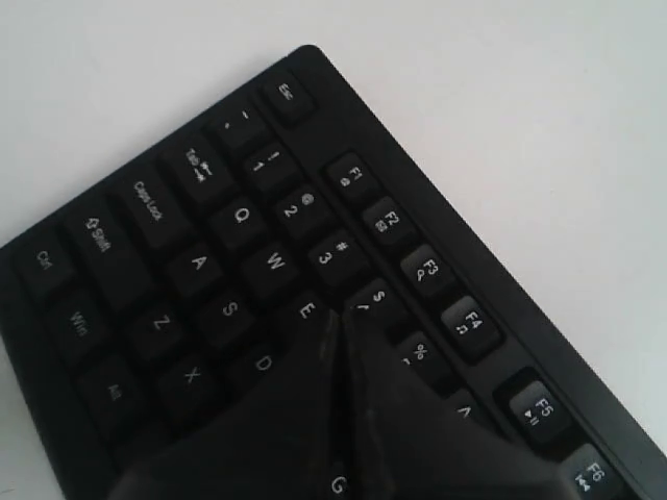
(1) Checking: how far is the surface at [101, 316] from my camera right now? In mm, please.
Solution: 159 mm
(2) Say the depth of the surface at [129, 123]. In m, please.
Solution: 0.199 m
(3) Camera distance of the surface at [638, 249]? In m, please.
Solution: 0.175 m
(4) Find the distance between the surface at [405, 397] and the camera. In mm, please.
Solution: 78 mm
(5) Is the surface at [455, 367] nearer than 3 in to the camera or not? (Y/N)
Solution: N
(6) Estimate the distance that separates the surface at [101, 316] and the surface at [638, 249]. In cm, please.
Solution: 17.6 cm
